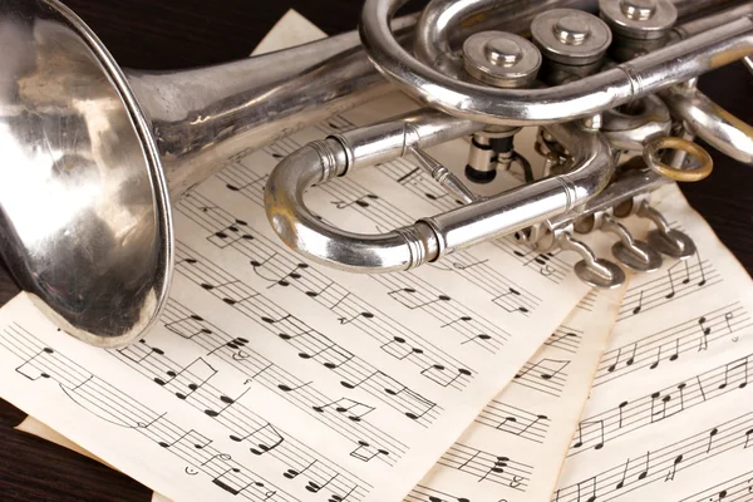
Prompt: So how far away from us is the curved trumpet tubing @ [426, 229] in this picture? (in cm)
Response: Approximately 53.5 centimetres.

Prompt: Work out how far pixel [551, 0] is from the camera's viewpoint. (in cm)
Response: Approximately 61.2 centimetres.

Prompt: Between the brass trim ring @ [675, 171] and the curved trumpet tubing @ [426, 229], what's the distance? (in cm)
Response: Approximately 9.6 centimetres.

Prompt: Checking: how far is pixel [326, 394] from pixel [109, 350]? (in cm)
Response: Approximately 7.9 centimetres.

Prompt: distance from camera to the brass trim ring? (in cm)
Response: Approximately 56.2 centimetres.

Prompt: If you stretched a string from pixel [200, 208] straight to pixel [551, 0], how long would it be? (in cm)
Response: Approximately 15.8 centimetres.

